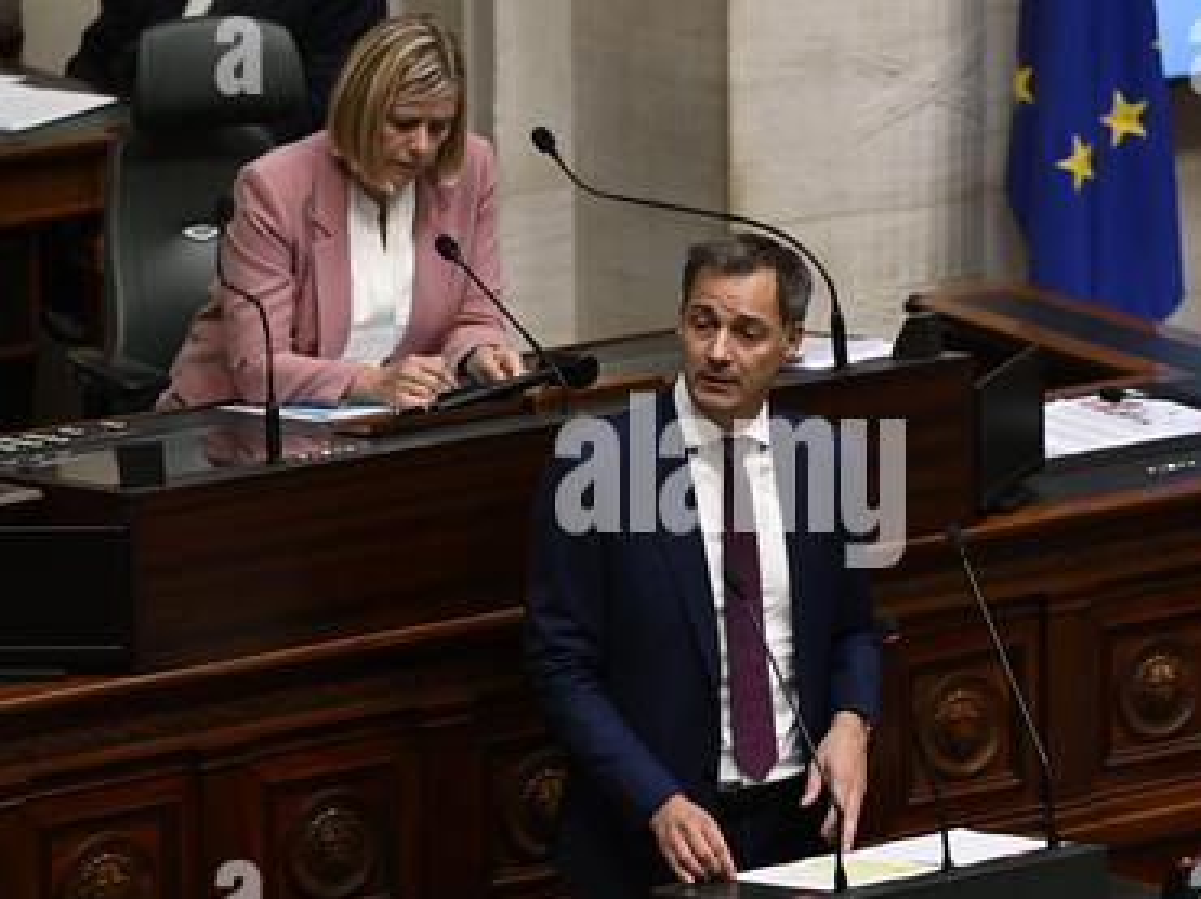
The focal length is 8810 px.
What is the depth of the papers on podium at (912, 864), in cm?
1129.7
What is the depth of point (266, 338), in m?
12.680
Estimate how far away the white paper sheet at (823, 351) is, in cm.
1407.8
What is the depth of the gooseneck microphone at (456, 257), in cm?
1334.4
